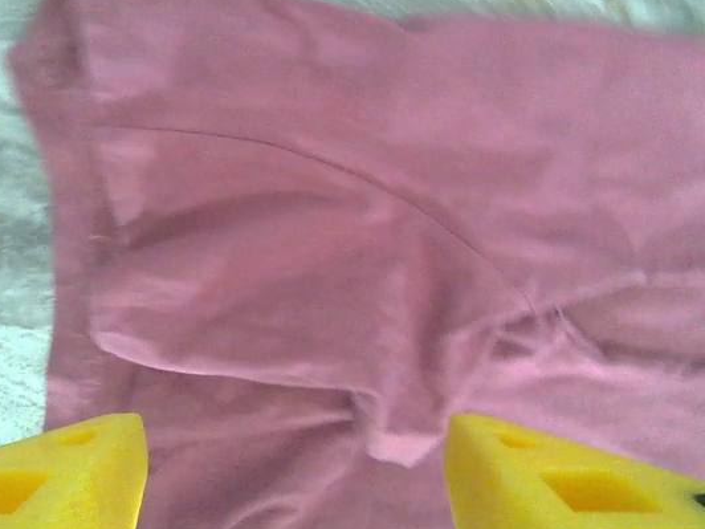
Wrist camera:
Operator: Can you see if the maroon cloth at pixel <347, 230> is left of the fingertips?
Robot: no
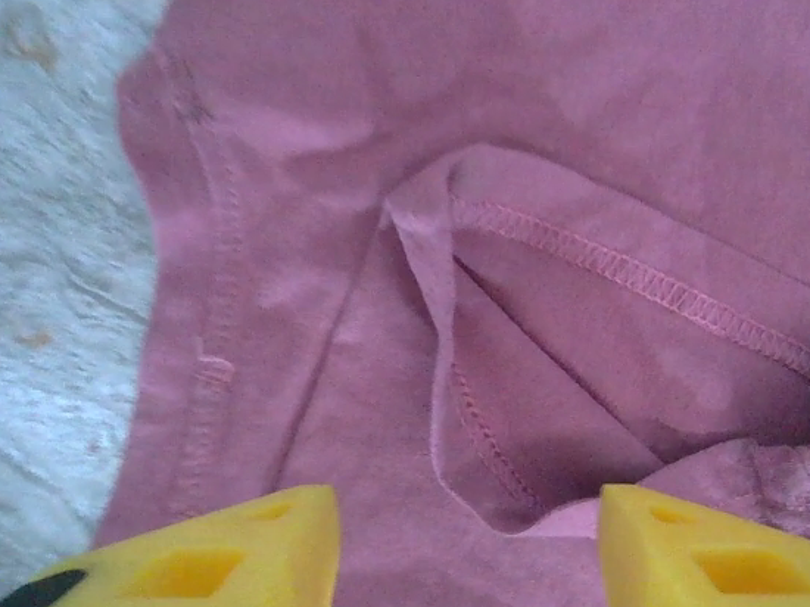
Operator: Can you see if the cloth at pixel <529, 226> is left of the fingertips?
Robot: no
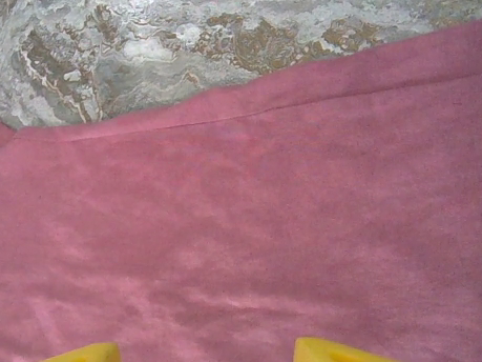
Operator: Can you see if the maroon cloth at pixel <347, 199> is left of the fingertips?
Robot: no
